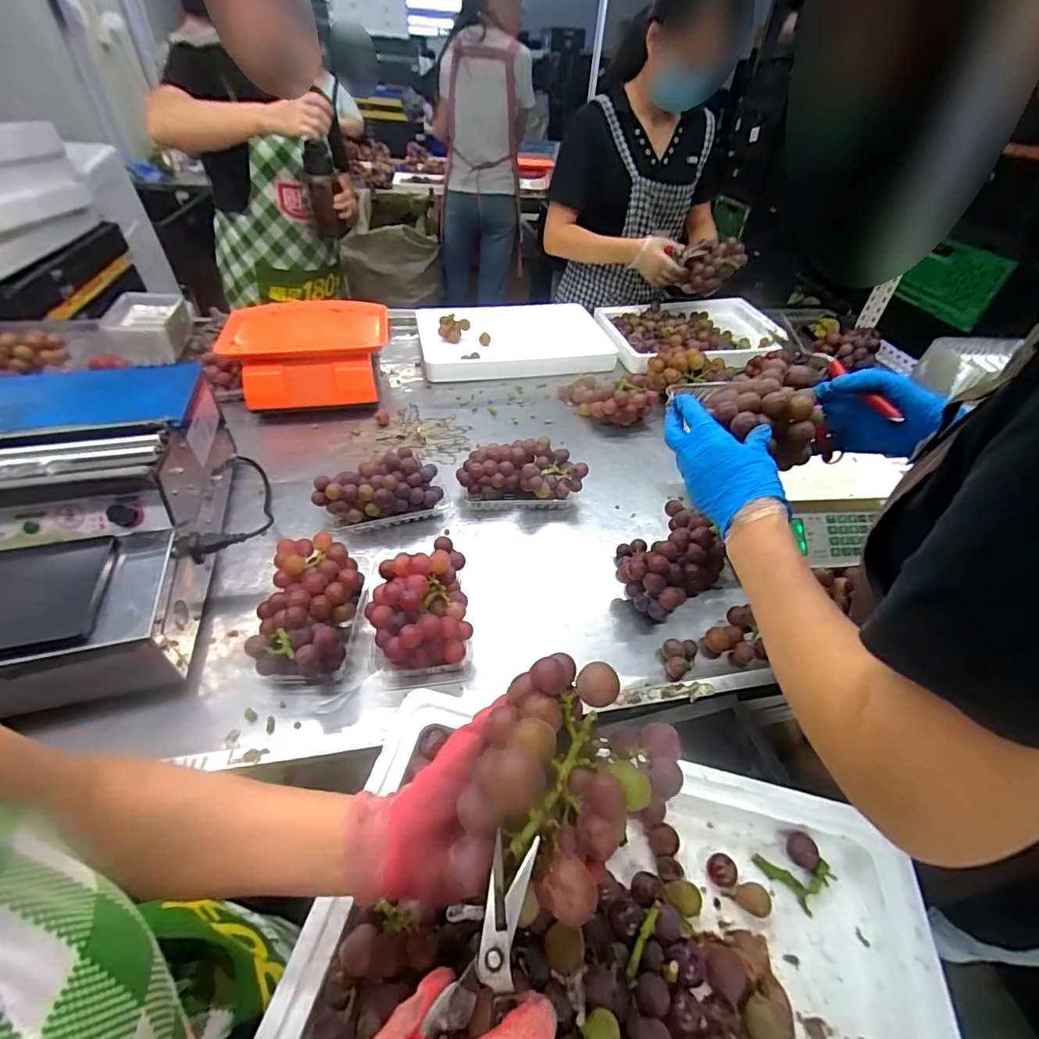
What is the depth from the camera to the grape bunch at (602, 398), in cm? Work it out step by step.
Edge pixels: (558, 391), (654, 405)
True span across the view ≈ 20.3 cm
Span in the image = √((654 - 558)² + (405 - 391)²) = 97 px
Focal length ≈ 480 px
Distance = focal length × true span / span in the image = 480 × 20.3 / 97 = 100.5 cm
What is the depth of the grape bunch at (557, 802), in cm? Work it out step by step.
Edge pixels: (670, 726), (539, 909)
True span across the view ≈ 13.6 cm
Span in the image = √((670 - 539)² + (909 - 726)²) = 225 px
Distance = focal length × true span / span in the image = 480 × 13.6 / 225 = 29.0 cm
